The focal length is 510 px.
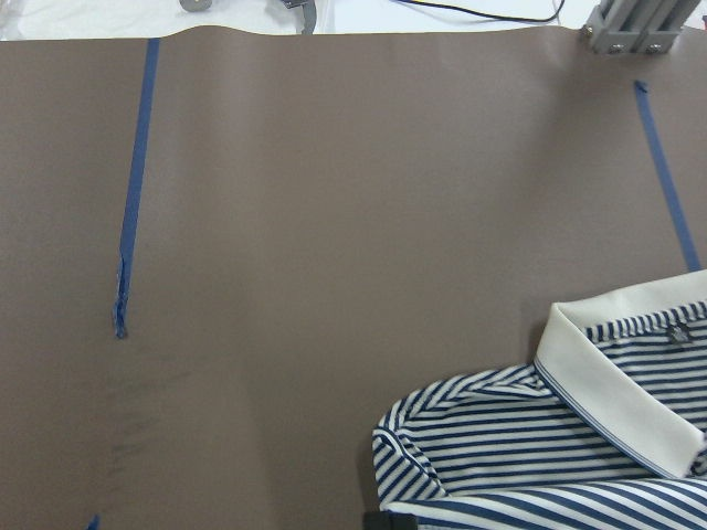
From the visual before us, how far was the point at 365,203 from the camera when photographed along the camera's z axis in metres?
0.374

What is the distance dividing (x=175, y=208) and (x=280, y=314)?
0.369ft

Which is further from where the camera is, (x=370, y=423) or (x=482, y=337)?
(x=482, y=337)

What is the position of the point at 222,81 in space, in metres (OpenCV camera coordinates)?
(-0.106, -0.150, 0.413)

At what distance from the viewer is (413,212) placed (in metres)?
0.372

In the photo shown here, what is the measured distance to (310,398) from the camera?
1.056ft

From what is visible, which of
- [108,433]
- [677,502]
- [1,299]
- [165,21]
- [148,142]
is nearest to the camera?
[677,502]

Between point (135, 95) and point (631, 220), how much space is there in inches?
15.35

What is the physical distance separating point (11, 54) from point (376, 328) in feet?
1.239

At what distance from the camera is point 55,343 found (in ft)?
1.091

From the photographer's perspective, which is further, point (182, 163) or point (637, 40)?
point (637, 40)

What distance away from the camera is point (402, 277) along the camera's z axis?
0.352 meters

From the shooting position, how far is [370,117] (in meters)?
0.403

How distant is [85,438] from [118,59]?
298 millimetres

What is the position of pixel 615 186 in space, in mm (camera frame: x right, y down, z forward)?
(195, -61, 382)

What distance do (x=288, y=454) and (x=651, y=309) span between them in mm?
254

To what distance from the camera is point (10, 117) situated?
0.399 m

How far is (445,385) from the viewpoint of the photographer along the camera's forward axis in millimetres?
323

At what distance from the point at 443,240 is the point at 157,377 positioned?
0.211 meters

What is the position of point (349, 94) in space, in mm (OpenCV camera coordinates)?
(-4, -139, 412)

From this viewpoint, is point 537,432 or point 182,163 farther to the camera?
point 182,163

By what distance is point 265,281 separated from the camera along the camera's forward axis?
35.1 cm

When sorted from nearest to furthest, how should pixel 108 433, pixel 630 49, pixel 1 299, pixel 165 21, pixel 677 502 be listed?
1. pixel 677 502
2. pixel 108 433
3. pixel 1 299
4. pixel 630 49
5. pixel 165 21
